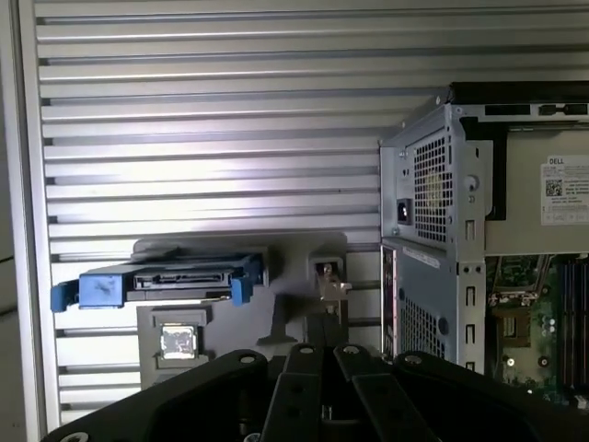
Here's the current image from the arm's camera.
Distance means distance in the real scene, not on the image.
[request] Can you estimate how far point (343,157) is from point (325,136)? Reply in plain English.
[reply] The distance separating point (325,136) and point (343,157) is roughly 2.8 centimetres.
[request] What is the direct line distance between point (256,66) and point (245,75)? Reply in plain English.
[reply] In the real scene, point (256,66) and point (245,75) are separated by 1.4 centimetres, point to point.
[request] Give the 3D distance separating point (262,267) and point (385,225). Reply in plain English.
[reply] The 3D distance between point (262,267) and point (385,225) comes to 13.1 centimetres.
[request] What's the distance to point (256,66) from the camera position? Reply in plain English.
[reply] From the viewpoint of this photo, point (256,66) is 36.6 centimetres away.
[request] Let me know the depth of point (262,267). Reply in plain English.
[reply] The camera sees point (262,267) at a depth of 33.3 centimetres.
